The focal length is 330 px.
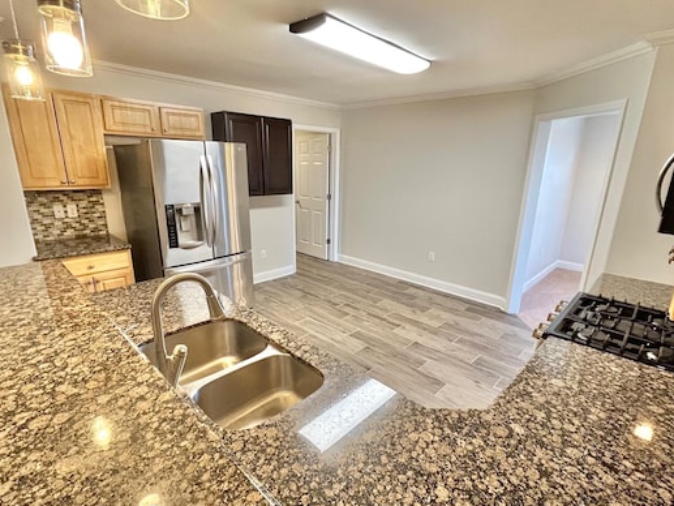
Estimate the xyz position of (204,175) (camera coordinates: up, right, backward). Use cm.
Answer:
(69, -120, -303)

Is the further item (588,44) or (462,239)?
(462,239)

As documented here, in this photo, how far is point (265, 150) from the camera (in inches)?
163

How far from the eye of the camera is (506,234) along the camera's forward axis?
3.72m

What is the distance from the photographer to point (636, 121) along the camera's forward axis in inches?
90.4

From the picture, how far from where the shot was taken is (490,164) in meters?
3.74

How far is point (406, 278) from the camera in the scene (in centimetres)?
475

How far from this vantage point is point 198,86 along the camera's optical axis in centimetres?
365

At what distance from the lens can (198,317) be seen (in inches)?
57.3

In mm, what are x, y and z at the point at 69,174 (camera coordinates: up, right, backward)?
(628, -2142, -2712)

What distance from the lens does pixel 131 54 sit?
274 cm

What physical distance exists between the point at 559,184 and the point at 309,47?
4040 millimetres

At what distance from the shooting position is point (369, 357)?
2844mm

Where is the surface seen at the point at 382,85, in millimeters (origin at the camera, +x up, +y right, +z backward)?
(1797, 493, -3619)

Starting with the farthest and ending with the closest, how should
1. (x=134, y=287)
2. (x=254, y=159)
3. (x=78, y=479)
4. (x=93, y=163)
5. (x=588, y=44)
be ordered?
1. (x=254, y=159)
2. (x=93, y=163)
3. (x=588, y=44)
4. (x=134, y=287)
5. (x=78, y=479)

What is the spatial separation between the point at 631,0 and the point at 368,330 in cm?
288

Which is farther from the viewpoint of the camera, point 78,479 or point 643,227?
point 643,227

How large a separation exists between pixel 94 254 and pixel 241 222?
128 centimetres

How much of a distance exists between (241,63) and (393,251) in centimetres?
301

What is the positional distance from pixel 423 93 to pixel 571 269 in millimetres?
3820

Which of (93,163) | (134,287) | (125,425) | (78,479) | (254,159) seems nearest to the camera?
(78,479)

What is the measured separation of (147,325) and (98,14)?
6.37 ft

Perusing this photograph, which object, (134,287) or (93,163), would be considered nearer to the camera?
(134,287)
